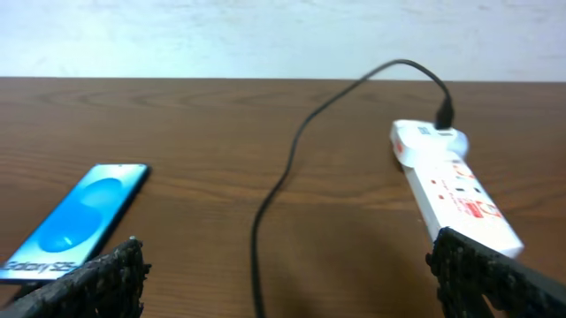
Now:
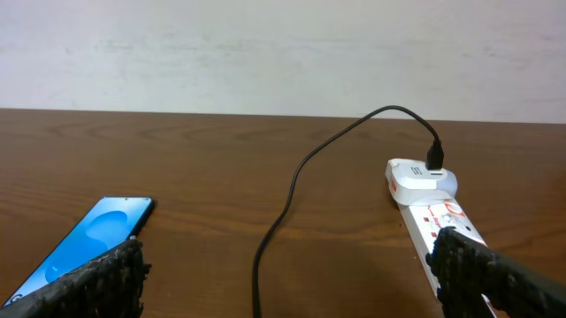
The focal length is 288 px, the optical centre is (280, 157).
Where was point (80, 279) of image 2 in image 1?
on the gripper
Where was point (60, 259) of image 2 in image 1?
[54, 226]
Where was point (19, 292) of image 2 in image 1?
[13, 259]
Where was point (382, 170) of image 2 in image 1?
[387, 132]
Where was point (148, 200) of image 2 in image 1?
[142, 166]
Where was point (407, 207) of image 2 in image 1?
[412, 169]
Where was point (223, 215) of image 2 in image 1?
[220, 181]
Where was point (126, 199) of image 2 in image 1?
[119, 165]
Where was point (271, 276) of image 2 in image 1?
[270, 241]
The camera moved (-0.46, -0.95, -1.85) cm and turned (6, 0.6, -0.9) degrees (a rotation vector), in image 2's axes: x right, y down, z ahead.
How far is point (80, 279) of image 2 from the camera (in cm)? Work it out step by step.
In image 1: it moves with the camera, so can't triangulate
Depth ≈ 7.0 cm
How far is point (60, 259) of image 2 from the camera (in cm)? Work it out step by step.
In image 1: (54, 226)
Lens distortion: small
With the camera's turn undone = (54, 226) rotated by (-6, -0.6, 0.9) degrees = (41, 256)
Shift in x = 41 - 60 = -19 px
Pixels from centre = 41 - 280 = -239 px
Depth = (focal length · move right - pixels from centre · move ahead) / shift = (288 · (-0.46) - (-239) · (-1.85)) / (-19) = (-132.48 - 442.15) / (-19) = -574.63 / (-19) = 30.2 cm
